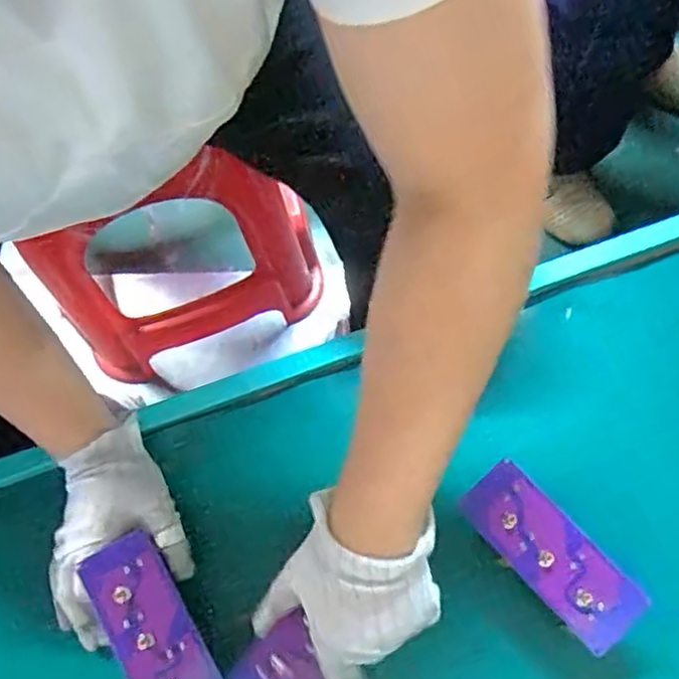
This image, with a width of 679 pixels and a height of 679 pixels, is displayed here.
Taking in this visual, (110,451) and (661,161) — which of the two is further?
(661,161)

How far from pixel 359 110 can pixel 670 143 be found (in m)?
1.092

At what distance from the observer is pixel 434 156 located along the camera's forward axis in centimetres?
32.0

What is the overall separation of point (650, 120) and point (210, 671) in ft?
3.934

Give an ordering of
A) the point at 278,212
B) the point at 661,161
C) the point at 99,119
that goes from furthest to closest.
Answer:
the point at 661,161, the point at 278,212, the point at 99,119

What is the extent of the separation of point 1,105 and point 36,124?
0.65 inches

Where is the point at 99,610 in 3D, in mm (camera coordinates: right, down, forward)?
(-165, 186, 463)

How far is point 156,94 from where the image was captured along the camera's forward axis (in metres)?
0.305

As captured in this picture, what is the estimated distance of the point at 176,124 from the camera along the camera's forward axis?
0.331 metres

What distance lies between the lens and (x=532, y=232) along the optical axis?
0.347 m

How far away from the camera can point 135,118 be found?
0.312 meters

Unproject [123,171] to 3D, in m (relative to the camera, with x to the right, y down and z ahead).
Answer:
(-0.107, -0.083, 0.347)

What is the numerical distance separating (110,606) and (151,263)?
769 millimetres

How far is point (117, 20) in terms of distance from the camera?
10.43 inches

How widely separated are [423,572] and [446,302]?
0.171m

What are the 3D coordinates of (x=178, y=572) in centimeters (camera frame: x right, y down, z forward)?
(-11.7, 17.0, 49.2)

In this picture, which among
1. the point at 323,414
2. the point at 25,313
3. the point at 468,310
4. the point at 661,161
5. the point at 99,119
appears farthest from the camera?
the point at 661,161

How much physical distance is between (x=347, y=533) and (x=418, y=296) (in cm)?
14.9

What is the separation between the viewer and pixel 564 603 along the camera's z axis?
0.459 metres

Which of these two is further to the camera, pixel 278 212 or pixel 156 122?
pixel 278 212

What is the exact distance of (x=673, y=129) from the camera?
48.07 inches

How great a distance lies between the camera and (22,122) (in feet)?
0.955

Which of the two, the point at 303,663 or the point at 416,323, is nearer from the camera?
the point at 416,323
